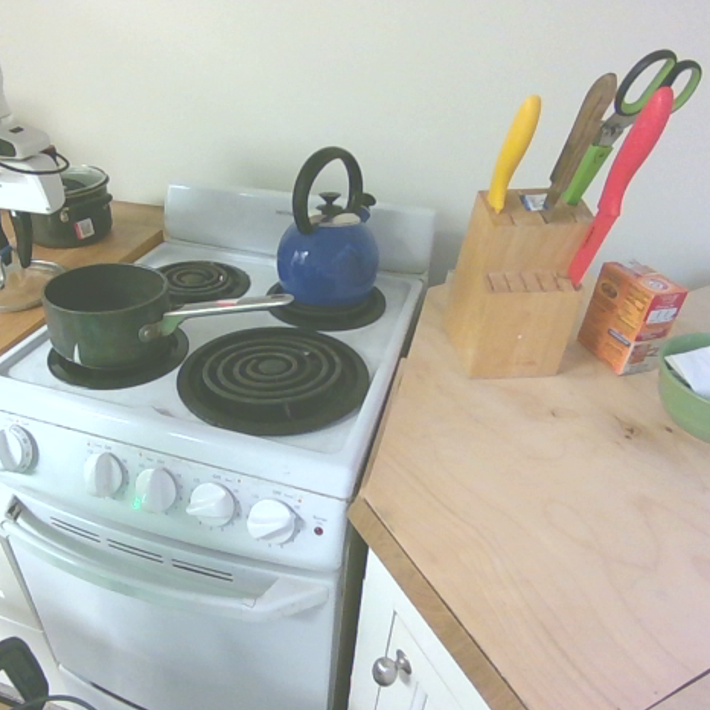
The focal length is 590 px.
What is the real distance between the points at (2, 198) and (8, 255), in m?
0.11
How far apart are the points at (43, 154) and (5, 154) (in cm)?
5.2
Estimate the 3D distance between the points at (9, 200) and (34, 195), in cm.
4.4
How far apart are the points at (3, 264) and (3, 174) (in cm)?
15.0
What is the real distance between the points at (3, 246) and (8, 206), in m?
0.08
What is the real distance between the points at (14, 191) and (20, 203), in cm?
1.7
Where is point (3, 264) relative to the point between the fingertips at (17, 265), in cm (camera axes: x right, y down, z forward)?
-1.8, -0.1, -0.7
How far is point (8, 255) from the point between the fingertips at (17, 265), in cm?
2.1
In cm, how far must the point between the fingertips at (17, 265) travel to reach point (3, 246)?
3.5
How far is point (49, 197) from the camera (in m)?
0.81
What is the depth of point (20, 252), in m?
0.88
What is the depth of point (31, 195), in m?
0.81
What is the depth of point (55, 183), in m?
0.81
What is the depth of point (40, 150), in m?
0.79
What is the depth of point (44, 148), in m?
0.80
